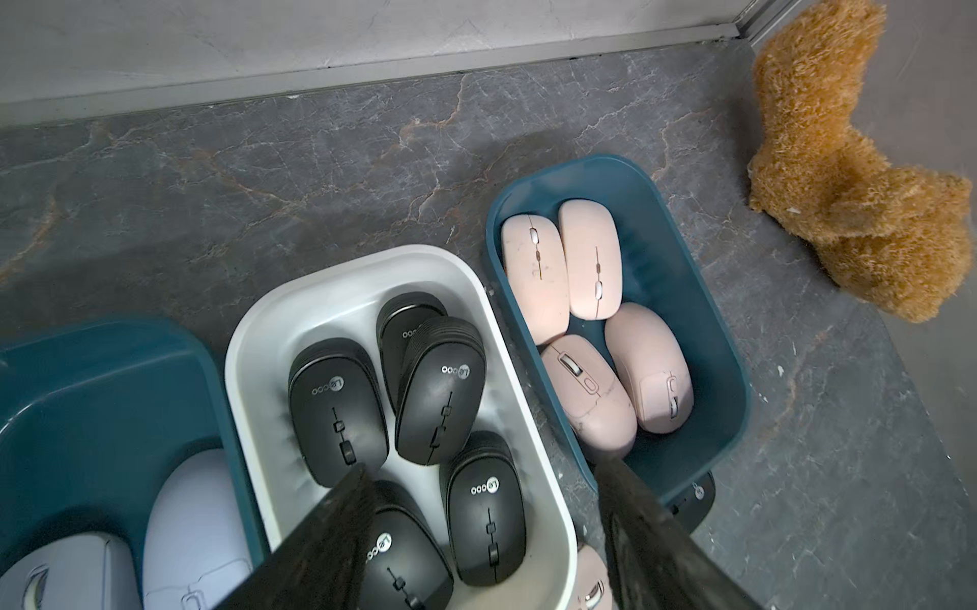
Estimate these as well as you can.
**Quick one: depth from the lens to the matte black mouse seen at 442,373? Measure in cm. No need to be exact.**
23cm.

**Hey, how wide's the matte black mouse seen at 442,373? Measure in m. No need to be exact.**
0.06m.

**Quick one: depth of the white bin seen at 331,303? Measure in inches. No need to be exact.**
10in.

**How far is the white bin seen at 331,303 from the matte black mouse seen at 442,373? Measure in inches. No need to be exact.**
4in.

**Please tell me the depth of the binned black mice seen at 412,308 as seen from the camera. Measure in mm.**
259mm.

